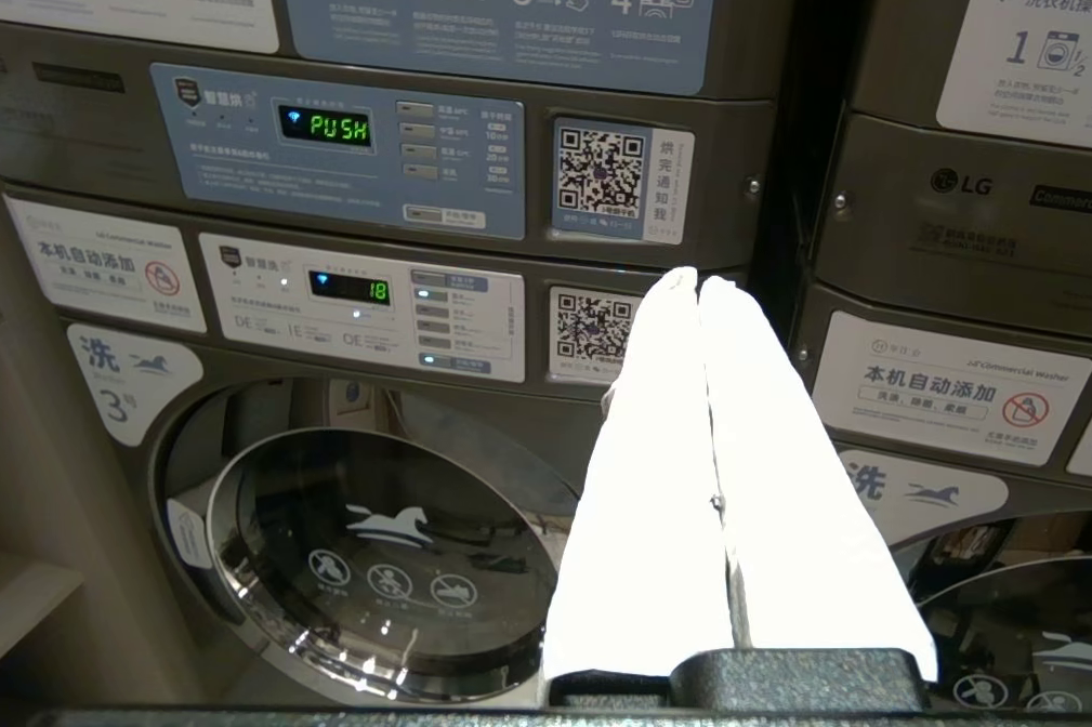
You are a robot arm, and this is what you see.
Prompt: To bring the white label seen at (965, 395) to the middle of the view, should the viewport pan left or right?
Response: Right.

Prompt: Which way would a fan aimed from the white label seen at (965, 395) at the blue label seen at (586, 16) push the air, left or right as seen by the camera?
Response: Left.

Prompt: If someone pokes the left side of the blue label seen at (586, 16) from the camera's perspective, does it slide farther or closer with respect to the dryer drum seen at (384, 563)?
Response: Farther.

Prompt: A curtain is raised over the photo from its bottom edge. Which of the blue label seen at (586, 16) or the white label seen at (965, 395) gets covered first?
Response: The white label.

